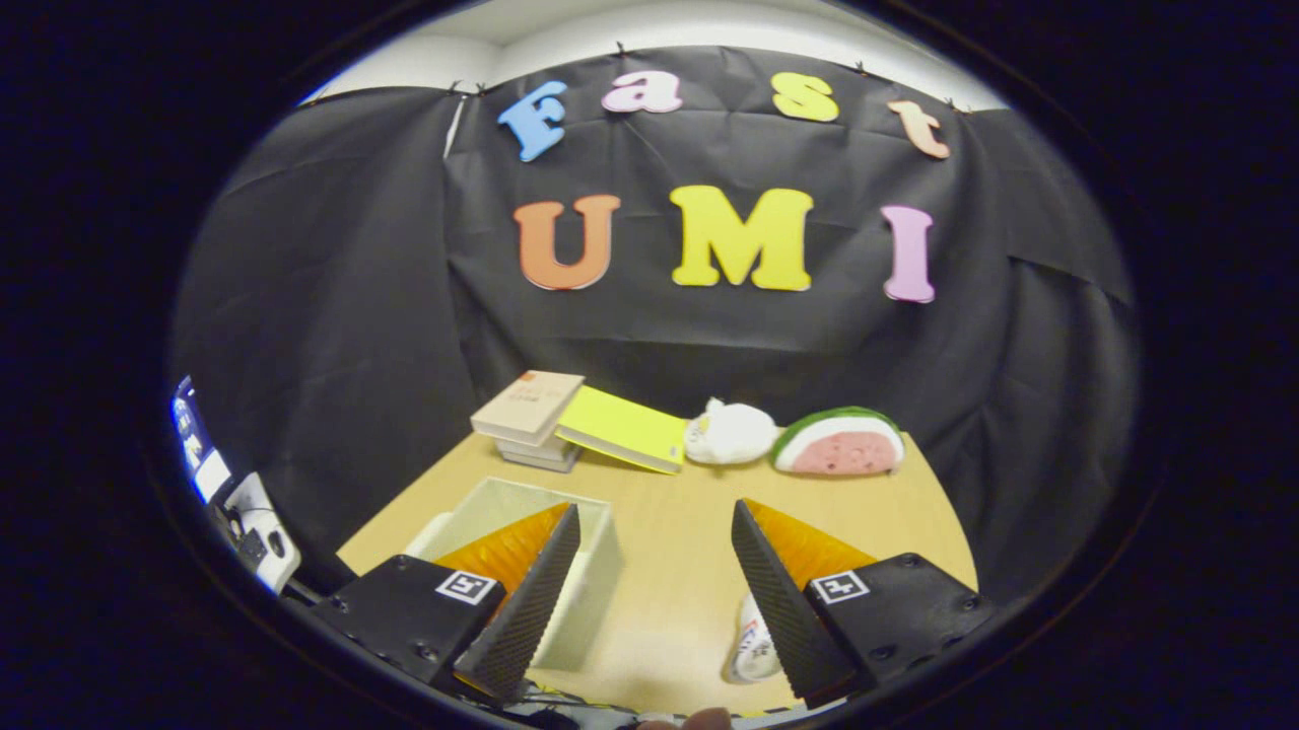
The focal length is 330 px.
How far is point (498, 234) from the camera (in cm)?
78.4
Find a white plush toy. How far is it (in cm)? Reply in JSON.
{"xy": [729, 431], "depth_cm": 60.5}
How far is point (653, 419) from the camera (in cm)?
68.7
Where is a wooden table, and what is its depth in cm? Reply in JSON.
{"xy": [671, 567], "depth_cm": 40.1}
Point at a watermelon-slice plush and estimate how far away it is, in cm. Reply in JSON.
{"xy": [840, 443], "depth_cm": 55.5}
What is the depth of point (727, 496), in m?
0.547
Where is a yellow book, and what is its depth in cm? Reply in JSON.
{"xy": [623, 429], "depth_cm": 62.9}
